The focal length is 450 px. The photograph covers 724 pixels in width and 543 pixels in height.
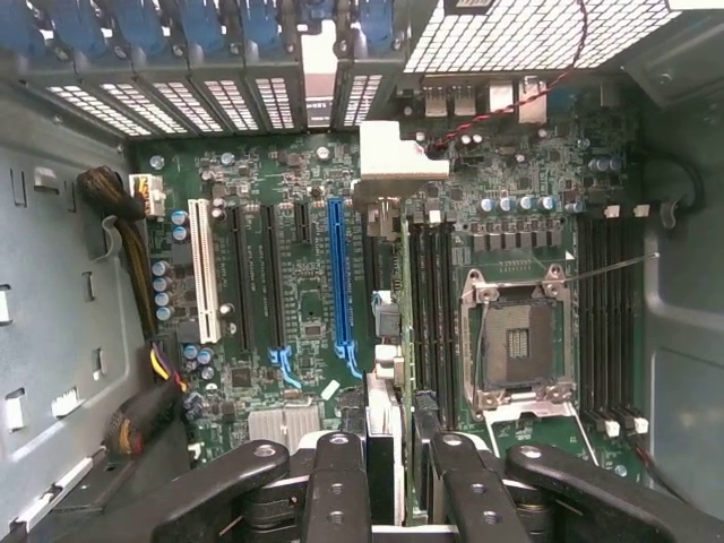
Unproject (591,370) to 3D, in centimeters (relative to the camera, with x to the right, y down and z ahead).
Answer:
(15.7, 6.4, 30.2)

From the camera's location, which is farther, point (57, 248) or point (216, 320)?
point (216, 320)

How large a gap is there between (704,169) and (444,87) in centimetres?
15.7

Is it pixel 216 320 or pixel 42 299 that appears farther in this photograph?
pixel 216 320

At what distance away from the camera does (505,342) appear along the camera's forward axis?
0.29 m

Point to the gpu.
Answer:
(384,395)

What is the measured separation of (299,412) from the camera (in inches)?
11.13

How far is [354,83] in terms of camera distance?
192 mm

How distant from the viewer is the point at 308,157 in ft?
0.90

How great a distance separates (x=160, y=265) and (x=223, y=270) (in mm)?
37

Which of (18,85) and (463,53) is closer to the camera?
(18,85)

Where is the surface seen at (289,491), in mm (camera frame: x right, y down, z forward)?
(-16, 47, 97)

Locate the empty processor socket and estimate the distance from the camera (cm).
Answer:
(516,335), 29.5 cm

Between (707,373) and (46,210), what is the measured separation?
35.4 centimetres

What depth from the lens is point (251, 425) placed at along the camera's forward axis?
279 mm

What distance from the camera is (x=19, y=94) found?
17.1cm

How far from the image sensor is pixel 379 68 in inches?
6.94

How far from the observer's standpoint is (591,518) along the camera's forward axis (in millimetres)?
90

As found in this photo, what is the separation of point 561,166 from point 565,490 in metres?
0.25
